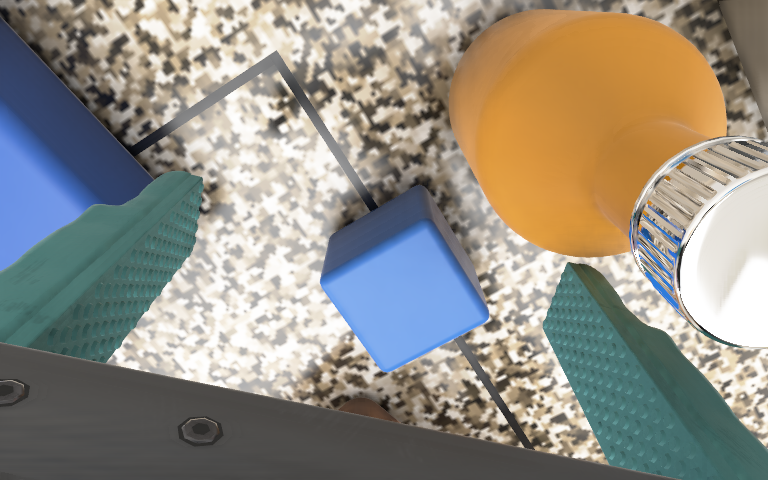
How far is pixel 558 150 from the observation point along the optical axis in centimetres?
14.9

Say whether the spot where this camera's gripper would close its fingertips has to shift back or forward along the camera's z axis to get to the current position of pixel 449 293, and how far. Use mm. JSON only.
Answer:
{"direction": "forward", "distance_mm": 44}

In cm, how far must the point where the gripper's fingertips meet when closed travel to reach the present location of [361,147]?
8.7

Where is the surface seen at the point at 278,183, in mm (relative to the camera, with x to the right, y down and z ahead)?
(-46, -25, 266)

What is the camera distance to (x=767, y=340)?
0.10m

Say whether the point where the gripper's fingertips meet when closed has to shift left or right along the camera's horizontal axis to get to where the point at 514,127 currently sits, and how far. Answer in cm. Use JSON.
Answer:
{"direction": "right", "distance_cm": 3.5}

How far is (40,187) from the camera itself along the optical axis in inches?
8.24

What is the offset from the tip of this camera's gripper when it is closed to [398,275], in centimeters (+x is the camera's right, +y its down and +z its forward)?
(0.6, 0.8, 4.1)

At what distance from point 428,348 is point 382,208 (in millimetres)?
63

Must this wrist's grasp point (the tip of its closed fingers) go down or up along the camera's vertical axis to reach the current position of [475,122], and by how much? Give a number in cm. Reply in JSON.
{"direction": "up", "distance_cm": 3.9}

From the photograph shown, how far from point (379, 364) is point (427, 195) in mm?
71

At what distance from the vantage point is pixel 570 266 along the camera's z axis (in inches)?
7.20

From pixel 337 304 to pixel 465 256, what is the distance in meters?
0.06

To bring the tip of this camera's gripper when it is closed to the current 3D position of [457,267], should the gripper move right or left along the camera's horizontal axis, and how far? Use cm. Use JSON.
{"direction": "right", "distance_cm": 2.8}

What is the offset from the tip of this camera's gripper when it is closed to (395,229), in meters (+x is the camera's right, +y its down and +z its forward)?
(0.005, -0.009, 0.042)

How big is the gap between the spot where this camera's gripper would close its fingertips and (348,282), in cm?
4.5

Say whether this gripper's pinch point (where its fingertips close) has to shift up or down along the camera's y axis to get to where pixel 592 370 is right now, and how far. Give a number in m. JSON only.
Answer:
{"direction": "down", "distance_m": 0.028}

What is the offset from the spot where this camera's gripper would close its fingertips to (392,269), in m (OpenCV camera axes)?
(0.004, 0.006, 0.040)

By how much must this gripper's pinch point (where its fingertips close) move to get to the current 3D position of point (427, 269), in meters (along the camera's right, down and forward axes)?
(0.017, 0.006, 0.040)

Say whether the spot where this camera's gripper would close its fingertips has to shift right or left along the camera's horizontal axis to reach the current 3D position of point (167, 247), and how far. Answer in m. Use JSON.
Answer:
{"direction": "left", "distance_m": 0.054}
